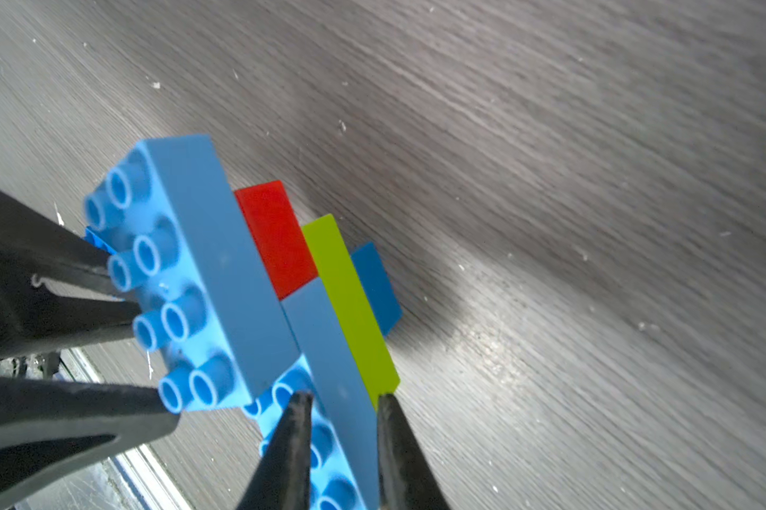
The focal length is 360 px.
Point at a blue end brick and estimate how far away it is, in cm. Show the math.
Pixel: (162, 208)
Opposite edges: (134, 147), (243, 405)
Size in pixels = √((243 - 134)² + (405 - 147)²) = 280 px
True size ≈ 6.0 cm
Distance from the camera = focal length × true size / size in pixels = 360 × 6.0 / 280 = 7.7 cm
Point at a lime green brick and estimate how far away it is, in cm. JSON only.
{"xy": [346, 278], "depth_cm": 11.9}
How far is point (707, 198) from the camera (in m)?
0.09
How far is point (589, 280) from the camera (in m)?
0.11
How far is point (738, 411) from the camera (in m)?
0.10
